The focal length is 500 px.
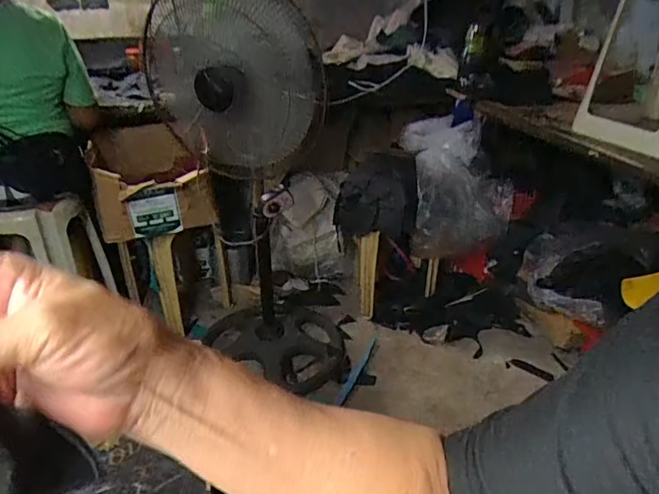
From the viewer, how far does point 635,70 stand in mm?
1385

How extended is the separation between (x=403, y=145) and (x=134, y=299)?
1.16m

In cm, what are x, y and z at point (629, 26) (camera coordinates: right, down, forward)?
(73.5, -54.0, 122.3)

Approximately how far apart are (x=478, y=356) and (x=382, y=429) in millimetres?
1377

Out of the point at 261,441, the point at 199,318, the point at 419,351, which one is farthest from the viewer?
the point at 199,318

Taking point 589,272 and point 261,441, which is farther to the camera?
point 589,272

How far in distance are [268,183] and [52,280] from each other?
1276 mm

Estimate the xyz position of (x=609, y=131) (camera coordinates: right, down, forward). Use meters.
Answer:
(0.650, -0.268, 1.157)

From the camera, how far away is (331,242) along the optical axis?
6.166ft

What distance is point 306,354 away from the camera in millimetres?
1634

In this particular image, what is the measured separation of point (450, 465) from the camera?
0.30 meters

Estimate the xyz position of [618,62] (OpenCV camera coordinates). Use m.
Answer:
(0.784, -0.501, 1.354)

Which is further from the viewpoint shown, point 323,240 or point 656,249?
point 323,240

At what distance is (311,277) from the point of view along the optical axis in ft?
6.62

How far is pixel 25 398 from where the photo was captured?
0.754 ft

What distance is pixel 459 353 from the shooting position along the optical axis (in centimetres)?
160.0

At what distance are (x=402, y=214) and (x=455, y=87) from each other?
18.47 inches

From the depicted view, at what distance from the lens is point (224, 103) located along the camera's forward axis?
3.987 ft

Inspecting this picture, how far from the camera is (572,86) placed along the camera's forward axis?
1432 mm

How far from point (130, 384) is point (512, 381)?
1.41 metres

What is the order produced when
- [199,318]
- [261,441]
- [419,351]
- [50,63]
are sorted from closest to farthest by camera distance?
[261,441], [50,63], [419,351], [199,318]

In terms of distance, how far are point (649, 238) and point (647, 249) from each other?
0.03 m

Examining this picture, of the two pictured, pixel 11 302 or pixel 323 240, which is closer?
pixel 11 302
